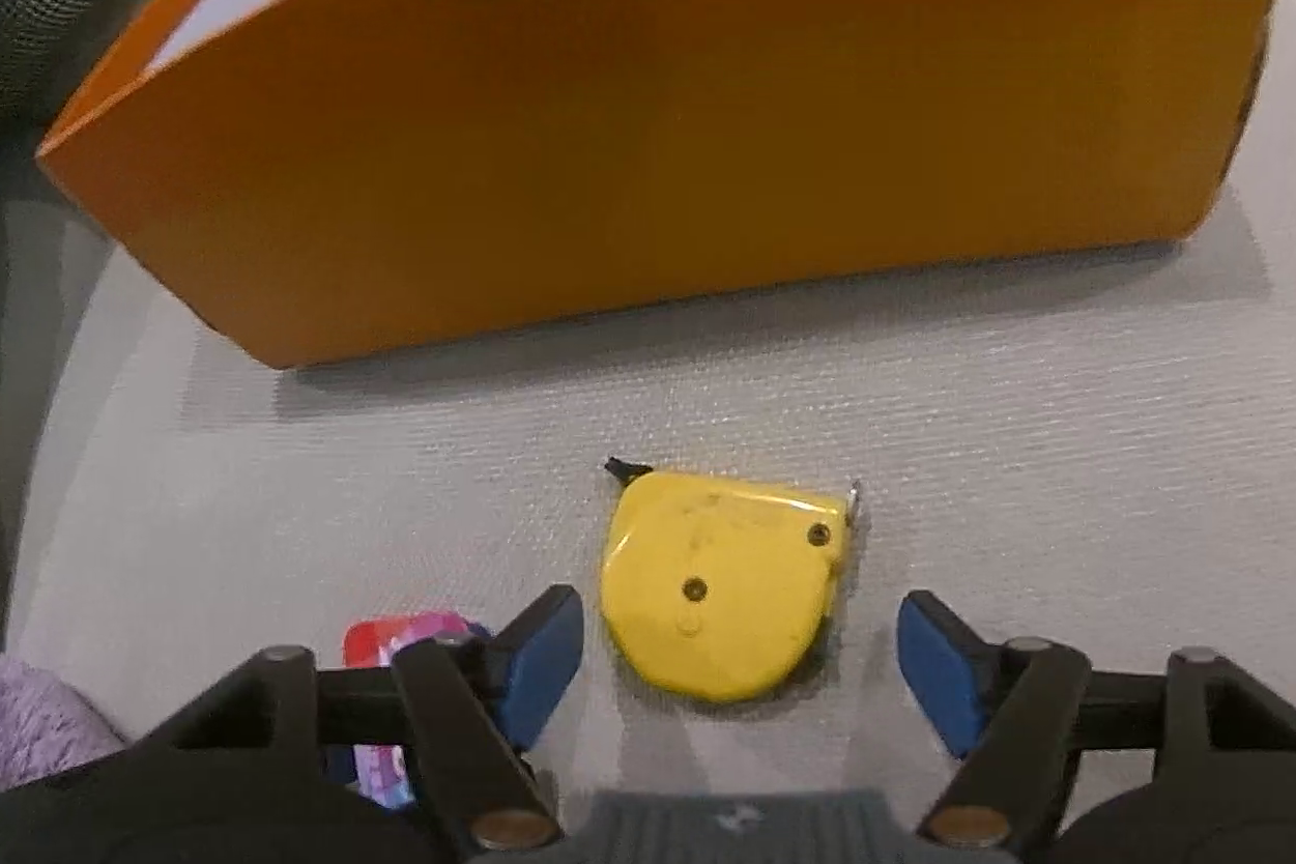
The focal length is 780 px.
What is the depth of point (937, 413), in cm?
16.2
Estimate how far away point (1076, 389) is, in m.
0.16
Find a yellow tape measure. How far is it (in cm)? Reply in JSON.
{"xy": [721, 583], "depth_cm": 14.4}
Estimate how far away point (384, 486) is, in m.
0.19
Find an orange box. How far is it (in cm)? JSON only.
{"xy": [674, 86], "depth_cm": 12.5}
